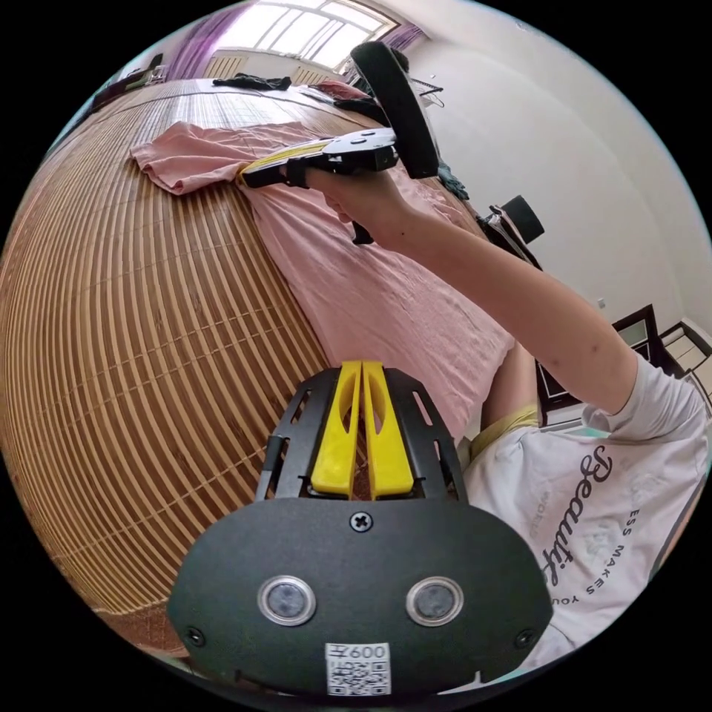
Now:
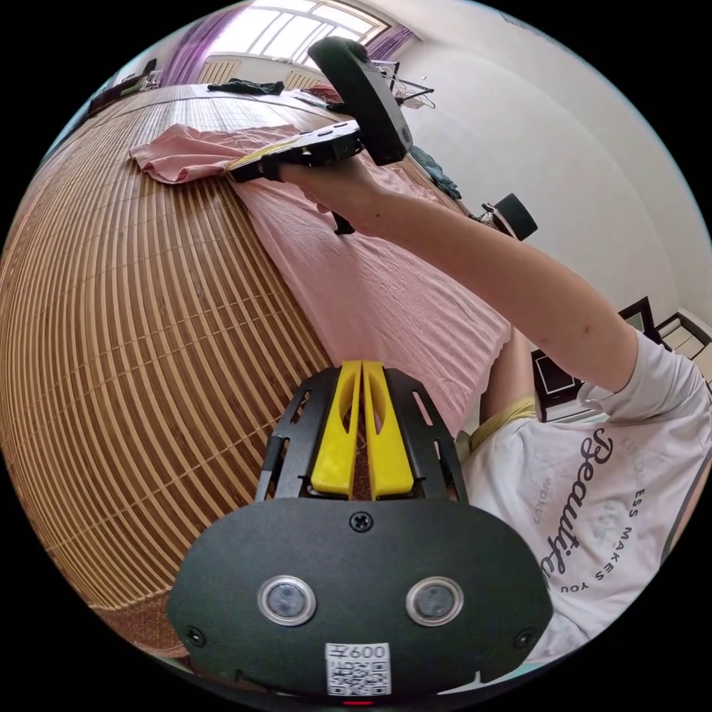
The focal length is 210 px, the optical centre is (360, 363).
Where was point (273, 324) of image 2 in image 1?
[274, 340]
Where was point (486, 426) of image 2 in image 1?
[486, 433]
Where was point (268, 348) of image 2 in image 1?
[269, 367]
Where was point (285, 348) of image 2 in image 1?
[286, 366]
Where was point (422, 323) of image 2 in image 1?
[428, 335]
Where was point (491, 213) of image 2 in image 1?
[498, 216]
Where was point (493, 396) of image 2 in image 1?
[495, 403]
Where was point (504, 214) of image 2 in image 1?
[512, 217]
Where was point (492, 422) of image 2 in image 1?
[493, 429]
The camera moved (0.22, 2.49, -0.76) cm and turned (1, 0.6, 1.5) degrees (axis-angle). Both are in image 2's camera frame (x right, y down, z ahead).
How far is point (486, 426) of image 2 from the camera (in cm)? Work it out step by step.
In image 1: (486, 433)
Lens distortion: too large to triangulate
Estimated depth ≈ 65.2 cm
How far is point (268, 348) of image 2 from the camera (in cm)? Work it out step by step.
In image 1: (269, 367)
Lens distortion: small
With the camera's turn undone = (269, 367) rotated by (-1, -0.6, -1.5) degrees = (267, 373)
Shift in y = 373 − 348 = 25 px
Pixels from centre = 373 − 363 = 10 px
Depth = (focal length × move down − pixels from centre × move ahead) / shift = (210 × 2.49 − 10 × (-0.76)) / 25 = (522.9 − (-7.6)) / 25 = 530.5 / 25 = 21.2 cm
